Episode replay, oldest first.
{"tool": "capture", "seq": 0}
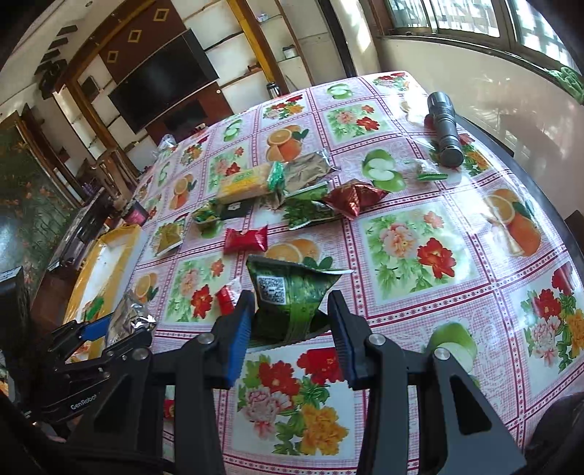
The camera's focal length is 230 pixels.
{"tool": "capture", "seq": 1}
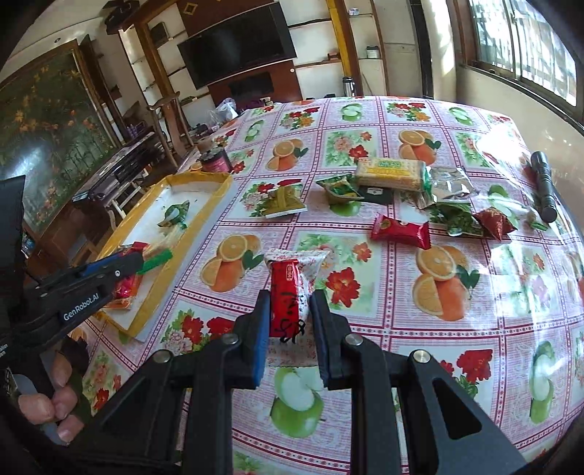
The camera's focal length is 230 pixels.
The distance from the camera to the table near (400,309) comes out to 178 millimetres.
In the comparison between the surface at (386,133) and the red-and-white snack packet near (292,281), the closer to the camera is the red-and-white snack packet near (292,281).
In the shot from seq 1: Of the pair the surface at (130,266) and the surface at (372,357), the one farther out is the surface at (130,266).
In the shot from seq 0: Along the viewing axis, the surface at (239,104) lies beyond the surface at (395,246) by 1841 millimetres.
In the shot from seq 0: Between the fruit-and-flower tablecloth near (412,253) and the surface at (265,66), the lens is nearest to the fruit-and-flower tablecloth near (412,253).
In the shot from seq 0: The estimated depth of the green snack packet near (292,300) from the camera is 106 millimetres.
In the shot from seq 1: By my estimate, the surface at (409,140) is 316 millimetres from the camera.
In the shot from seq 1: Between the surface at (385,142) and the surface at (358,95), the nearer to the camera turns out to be the surface at (385,142).
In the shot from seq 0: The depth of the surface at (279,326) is 108 millimetres.
